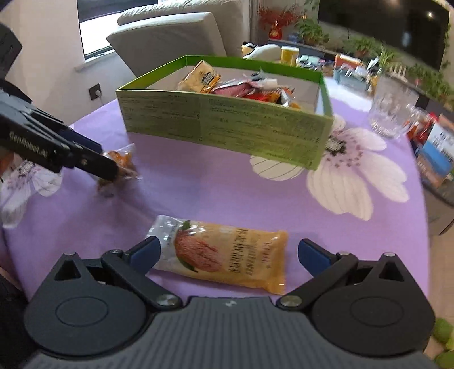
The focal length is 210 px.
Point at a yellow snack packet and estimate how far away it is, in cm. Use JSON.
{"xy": [232, 258], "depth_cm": 13.8}
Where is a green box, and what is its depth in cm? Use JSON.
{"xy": [227, 125], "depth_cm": 22.3}
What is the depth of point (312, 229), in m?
0.173
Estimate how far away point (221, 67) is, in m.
0.362
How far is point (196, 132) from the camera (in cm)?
24.4
